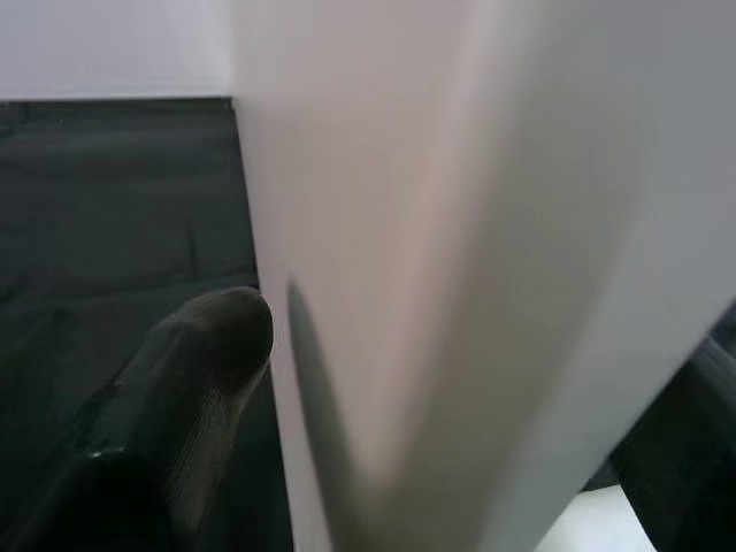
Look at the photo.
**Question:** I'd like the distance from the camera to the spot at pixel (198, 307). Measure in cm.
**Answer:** 7.8 cm

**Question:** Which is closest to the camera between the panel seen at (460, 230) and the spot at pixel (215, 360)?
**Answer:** the panel seen at (460, 230)

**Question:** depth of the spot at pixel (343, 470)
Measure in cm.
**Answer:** 7.5 cm

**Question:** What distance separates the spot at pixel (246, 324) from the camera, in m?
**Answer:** 0.081 m

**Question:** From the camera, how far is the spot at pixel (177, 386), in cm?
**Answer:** 6.1 cm

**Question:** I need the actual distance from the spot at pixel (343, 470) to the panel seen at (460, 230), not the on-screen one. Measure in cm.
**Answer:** 4.7 cm

